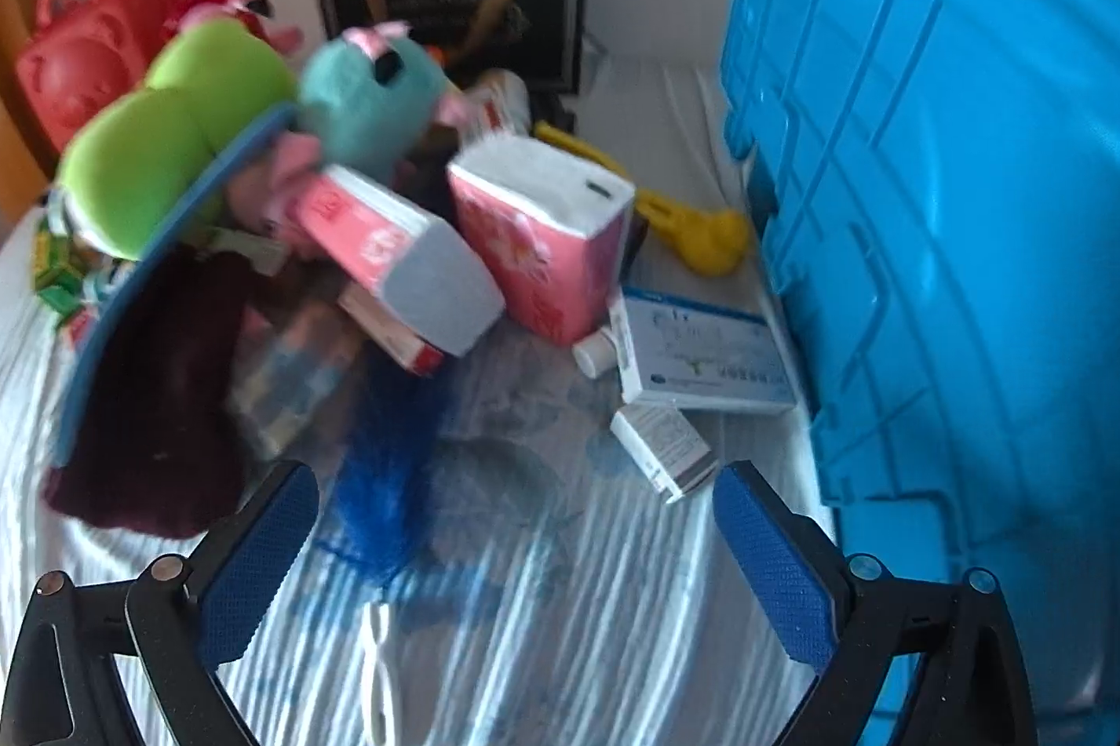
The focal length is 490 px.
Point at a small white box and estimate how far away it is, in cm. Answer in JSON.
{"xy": [663, 451], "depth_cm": 23.8}
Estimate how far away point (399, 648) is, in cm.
20.8
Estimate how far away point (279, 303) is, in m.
0.274
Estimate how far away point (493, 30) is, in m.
0.388
